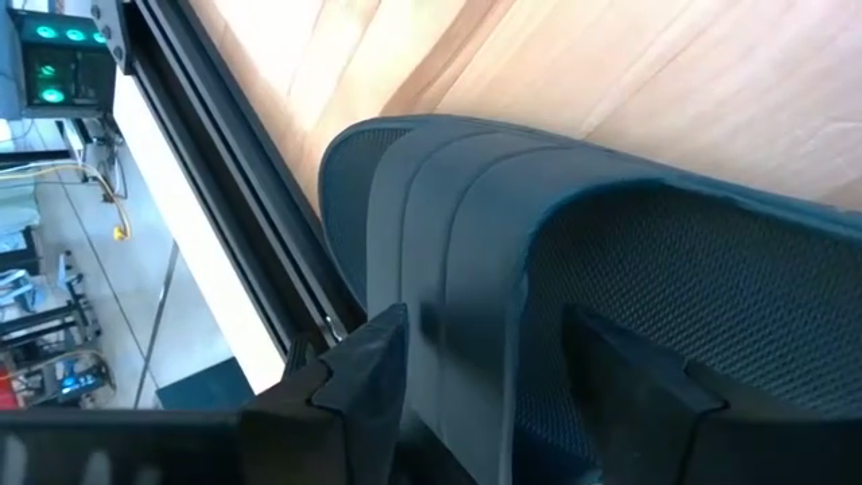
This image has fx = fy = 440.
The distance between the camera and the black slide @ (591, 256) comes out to 0.116 m.
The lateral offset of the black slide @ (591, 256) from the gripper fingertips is 0.032 m to the right.
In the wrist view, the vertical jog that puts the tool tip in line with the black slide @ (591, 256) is 0.014 m up.
